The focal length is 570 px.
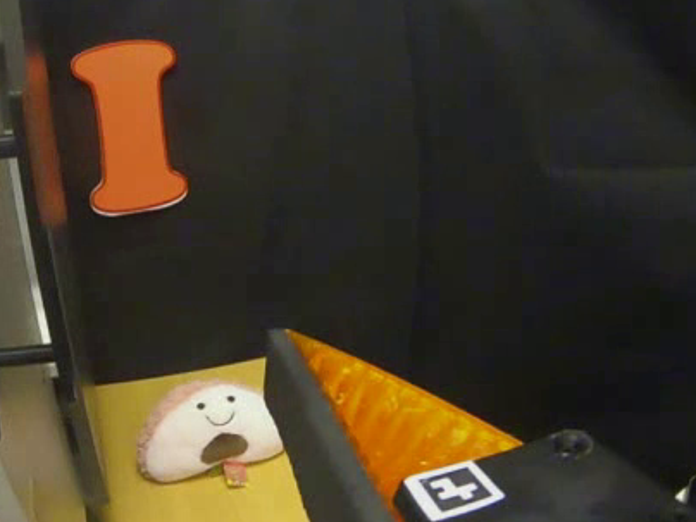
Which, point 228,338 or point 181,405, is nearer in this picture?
point 181,405

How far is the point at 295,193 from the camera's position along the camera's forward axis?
394 millimetres

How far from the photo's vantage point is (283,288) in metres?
0.42

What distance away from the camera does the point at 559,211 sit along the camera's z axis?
0.36 meters

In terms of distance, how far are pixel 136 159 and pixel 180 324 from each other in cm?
14.2

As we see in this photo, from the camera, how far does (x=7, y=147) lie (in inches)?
2.68

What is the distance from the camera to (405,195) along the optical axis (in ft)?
1.44

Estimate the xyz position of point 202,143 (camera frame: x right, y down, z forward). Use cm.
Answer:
(-9.6, -8.8, 34.8)

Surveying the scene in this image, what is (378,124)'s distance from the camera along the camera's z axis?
16.01 inches

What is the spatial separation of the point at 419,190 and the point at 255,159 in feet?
0.47

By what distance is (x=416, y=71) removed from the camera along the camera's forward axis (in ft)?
1.33

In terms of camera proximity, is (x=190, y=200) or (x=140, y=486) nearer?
(x=140, y=486)

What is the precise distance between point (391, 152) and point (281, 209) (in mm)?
100

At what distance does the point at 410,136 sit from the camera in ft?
1.39

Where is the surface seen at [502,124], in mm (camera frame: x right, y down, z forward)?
(114, -98, 374)

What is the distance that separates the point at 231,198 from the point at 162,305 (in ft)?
0.33

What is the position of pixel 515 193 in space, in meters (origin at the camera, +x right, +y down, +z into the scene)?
(0.123, -0.046, 0.384)

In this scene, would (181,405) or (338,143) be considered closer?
(181,405)

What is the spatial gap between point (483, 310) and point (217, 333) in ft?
0.67

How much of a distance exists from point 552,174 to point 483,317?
13.5 cm

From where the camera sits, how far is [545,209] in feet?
1.22
